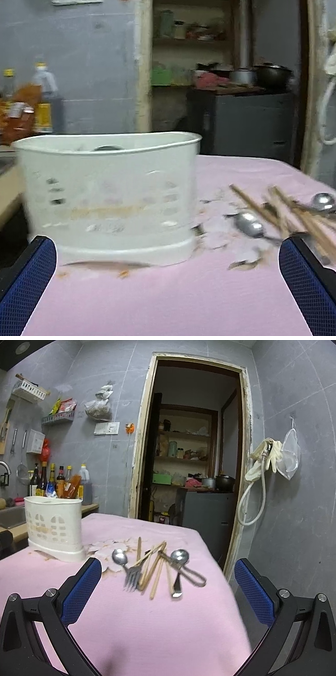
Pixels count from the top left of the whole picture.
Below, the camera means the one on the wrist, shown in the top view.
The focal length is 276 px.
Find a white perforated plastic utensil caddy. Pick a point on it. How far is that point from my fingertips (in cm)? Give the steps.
Where the fingertips would meet: pixel (164, 232), depth ≈ 13.1 cm
White perforated plastic utensil caddy: pixel (110, 199), depth ≈ 24.7 cm
Ahead = object depth − fingertip depth = 24.7 − 13.1 = 11.6 cm
Right of the fingertips ≈ -5.0 cm
Down from the fingertips ≈ 0.1 cm
Straight-line distance = √(ahead² + right² + down²) = √(11.6² + (-5.0)² + 0.1²) = 12.6 cm
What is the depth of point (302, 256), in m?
0.09
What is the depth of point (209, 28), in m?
2.11
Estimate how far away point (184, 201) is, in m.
0.27
